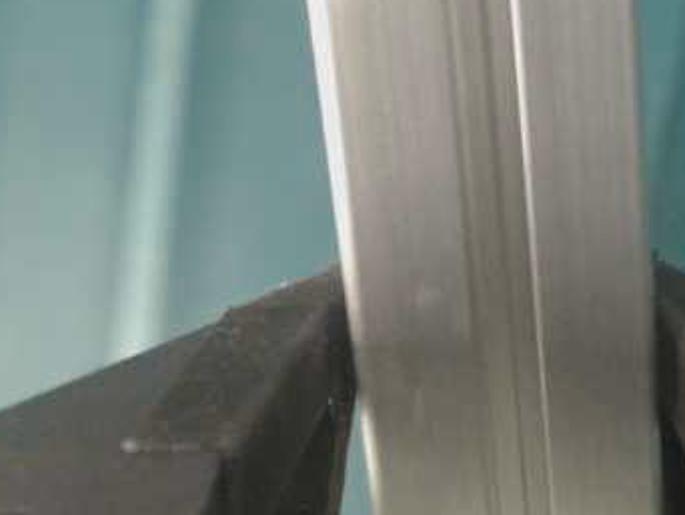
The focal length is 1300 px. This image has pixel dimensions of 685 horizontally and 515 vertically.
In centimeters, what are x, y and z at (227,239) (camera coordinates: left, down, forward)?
(4.3, -0.7, 49.5)

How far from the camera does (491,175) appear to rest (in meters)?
0.120

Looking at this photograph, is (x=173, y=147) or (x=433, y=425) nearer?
(x=433, y=425)

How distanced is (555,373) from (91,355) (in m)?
0.400

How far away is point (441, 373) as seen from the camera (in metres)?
0.126

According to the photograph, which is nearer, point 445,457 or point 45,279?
point 445,457

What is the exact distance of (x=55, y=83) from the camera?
0.479 meters

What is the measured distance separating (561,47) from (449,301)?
26 mm

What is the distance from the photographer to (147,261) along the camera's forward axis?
0.496m

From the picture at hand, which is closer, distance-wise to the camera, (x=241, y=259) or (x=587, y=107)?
(x=587, y=107)

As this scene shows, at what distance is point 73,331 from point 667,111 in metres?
0.237

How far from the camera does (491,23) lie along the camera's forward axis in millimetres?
116

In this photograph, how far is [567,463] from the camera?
0.415 feet

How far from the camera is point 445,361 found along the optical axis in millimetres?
125

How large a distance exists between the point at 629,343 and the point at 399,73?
0.110 ft

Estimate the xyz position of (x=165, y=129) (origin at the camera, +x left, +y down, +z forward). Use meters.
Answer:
(0.065, -0.047, 0.483)

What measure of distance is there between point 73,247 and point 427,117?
1.284 feet

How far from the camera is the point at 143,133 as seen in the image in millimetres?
484

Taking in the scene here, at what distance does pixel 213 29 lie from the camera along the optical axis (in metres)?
0.474

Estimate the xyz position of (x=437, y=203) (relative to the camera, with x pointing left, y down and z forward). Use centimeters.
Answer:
(-0.9, -0.5, 12.1)
